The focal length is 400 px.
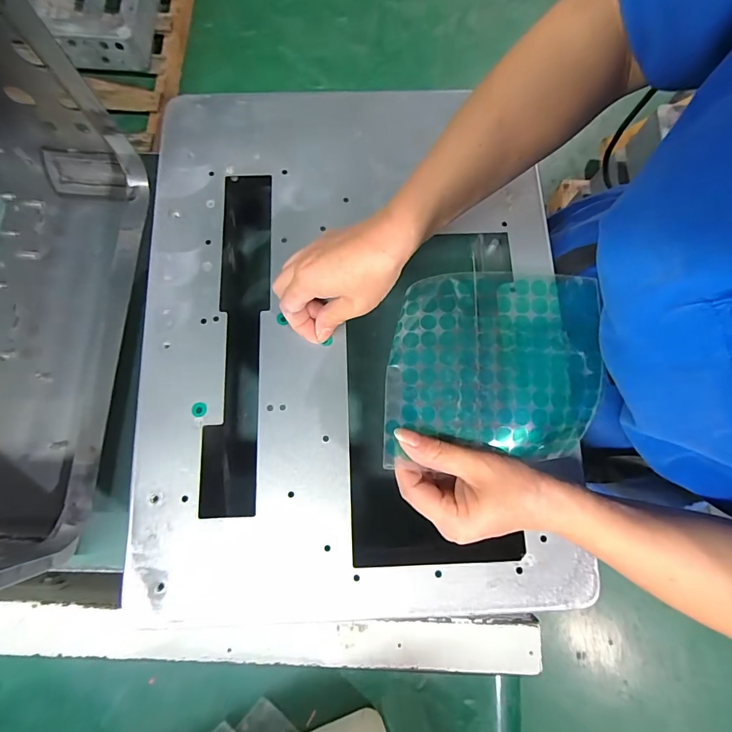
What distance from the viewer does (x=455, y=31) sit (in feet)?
4.883

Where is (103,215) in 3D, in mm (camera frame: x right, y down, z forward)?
(-328, -188, 505)

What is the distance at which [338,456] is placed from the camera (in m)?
0.315

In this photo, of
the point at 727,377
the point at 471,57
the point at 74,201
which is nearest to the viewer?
the point at 727,377

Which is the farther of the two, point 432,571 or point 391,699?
point 391,699

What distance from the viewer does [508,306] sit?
0.930ft

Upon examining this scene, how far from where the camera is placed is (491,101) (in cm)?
26.3

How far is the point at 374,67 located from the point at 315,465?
164.5cm

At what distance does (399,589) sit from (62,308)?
488 millimetres

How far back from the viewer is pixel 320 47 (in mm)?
1427

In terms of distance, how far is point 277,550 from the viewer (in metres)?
0.301

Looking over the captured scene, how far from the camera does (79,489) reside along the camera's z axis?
0.401 metres

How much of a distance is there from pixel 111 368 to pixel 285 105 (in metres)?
0.324

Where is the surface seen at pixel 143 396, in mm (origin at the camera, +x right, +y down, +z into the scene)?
(-178, 24, 323)

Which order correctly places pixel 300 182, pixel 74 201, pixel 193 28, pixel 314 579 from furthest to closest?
pixel 193 28, pixel 74 201, pixel 300 182, pixel 314 579

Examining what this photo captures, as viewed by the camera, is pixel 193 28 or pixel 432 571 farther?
pixel 193 28

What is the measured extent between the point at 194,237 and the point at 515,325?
0.909ft

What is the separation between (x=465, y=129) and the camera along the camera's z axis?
26.9 cm

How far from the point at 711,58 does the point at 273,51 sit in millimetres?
1592

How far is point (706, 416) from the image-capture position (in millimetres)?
195

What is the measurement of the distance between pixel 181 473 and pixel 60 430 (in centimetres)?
24.7

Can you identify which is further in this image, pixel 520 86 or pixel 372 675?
pixel 372 675

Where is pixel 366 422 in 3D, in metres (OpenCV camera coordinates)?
(0.001, 0.061, 0.444)
